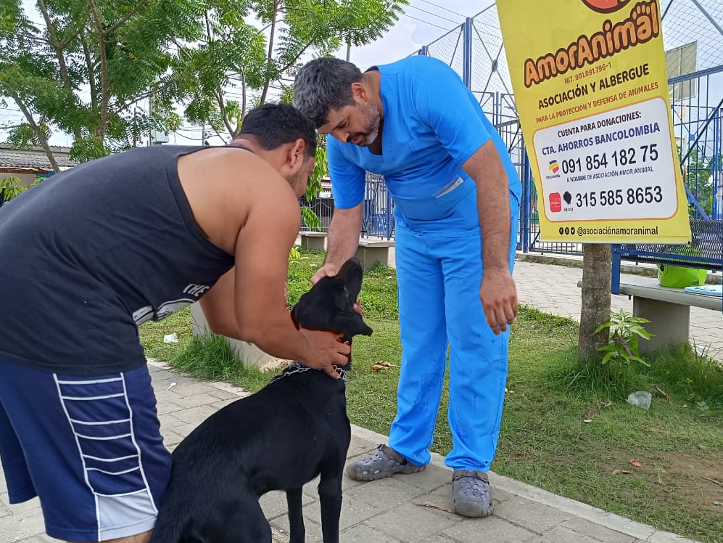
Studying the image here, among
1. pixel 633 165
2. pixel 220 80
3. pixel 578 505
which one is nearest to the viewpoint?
pixel 578 505

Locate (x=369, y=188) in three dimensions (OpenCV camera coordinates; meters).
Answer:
(0.20, -2.06, 15.75)

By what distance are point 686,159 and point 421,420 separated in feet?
21.7

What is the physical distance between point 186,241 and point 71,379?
0.42 m

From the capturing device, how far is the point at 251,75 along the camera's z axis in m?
6.04

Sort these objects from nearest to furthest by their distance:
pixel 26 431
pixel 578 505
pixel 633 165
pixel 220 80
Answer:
pixel 26 431
pixel 578 505
pixel 633 165
pixel 220 80

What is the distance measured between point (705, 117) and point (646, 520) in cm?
711

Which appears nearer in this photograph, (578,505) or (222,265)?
(222,265)

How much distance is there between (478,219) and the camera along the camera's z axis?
8.64 ft

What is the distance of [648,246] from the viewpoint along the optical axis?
14.6ft

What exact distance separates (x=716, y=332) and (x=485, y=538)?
507 centimetres

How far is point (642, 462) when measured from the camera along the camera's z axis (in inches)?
126

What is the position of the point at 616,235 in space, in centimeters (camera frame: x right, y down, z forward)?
(140, -20, 346)

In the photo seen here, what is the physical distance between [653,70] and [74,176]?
2.68 m

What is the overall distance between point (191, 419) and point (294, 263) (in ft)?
21.9

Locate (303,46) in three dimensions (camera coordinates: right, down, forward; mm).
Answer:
(-583, -2263, 6371)

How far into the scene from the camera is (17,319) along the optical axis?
4.99ft

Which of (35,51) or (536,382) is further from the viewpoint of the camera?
(35,51)

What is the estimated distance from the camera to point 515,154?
1150 cm

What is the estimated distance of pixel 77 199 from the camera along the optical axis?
1581 millimetres

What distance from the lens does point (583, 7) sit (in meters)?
3.31

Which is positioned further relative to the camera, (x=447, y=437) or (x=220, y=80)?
(x=220, y=80)

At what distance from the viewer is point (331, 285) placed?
7.98 feet
